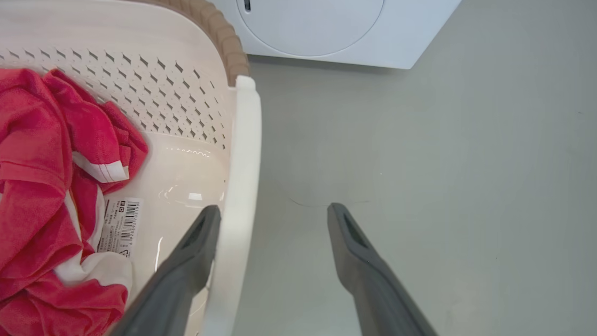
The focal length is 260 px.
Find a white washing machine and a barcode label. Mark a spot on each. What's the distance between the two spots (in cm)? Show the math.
White washing machine: at (312, 12), depth ≈ 18.8 cm
Barcode label: at (119, 223), depth ≈ 22.4 cm
Difference in the image plane ≈ 22.7 cm
Depth difference = 22.4 - 18.8 = 3.6 cm
Total distance = √(difference in the image plane² + depth difference²) = √(22.7² + 3.6²) = 23.0 cm
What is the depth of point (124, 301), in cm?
19.6
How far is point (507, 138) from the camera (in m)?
0.247
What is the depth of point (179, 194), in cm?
23.6
